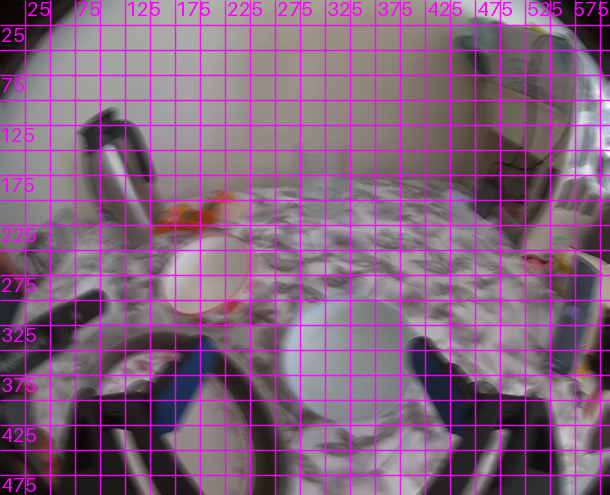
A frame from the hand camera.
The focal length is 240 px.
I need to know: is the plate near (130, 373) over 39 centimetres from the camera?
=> no
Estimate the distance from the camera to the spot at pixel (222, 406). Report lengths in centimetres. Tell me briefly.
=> Roughly 16 centimetres from the viewpoint.
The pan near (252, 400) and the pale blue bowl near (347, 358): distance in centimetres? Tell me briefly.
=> Roughly 10 centimetres.
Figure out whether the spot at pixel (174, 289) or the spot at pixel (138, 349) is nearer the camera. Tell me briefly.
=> The spot at pixel (138, 349).
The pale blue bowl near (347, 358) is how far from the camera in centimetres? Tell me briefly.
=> Around 21 centimetres.
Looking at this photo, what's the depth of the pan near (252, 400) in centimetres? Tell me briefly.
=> Estimated at 15 centimetres.
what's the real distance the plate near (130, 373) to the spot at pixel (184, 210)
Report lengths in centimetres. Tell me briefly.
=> Estimated: 30 centimetres.
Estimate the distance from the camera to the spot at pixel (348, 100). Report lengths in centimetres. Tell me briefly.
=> 38 centimetres from the camera.
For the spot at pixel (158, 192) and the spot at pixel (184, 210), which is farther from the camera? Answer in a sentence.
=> The spot at pixel (158, 192) is further away.
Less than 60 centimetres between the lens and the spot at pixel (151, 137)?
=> yes
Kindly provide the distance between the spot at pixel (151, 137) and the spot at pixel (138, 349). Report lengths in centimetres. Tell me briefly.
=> 46 centimetres or so.
